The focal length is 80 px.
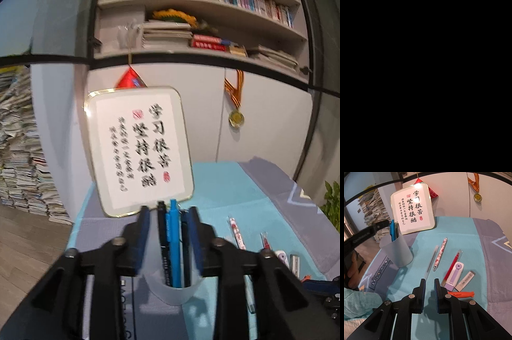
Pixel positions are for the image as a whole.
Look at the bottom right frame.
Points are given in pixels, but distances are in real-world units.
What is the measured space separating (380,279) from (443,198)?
0.629m

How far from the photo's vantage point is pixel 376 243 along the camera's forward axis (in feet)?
5.174

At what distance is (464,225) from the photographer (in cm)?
32.0

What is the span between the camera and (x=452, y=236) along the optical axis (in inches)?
11.15

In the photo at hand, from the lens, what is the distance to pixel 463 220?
0.349 meters

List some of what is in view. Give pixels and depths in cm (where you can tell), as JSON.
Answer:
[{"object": "red pen", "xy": [453, 265], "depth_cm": 19.8}, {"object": "translucent cup", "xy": [397, 251], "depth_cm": 19.5}, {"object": "clear pen", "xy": [431, 262]}, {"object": "white eraser", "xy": [465, 281], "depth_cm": 15.8}, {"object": "medal", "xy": [477, 197]}, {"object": "gold-rimmed calligraphy plaque", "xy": [413, 207], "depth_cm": 30.8}]

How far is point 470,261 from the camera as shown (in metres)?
0.198

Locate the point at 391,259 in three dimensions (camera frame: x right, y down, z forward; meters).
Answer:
(-0.108, 0.009, 0.215)

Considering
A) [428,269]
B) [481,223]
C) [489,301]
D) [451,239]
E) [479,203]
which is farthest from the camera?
[479,203]

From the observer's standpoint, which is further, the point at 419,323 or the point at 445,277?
the point at 445,277

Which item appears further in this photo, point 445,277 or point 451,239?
point 451,239

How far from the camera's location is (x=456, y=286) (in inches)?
6.45

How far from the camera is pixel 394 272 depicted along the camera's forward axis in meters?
0.233

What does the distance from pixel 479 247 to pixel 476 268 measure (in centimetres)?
8.3

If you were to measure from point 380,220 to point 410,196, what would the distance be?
94.6 cm

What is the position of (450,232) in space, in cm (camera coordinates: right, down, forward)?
(8.9, -9.3, 29.9)

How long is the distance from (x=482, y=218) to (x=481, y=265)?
0.503m

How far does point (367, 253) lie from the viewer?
1443mm
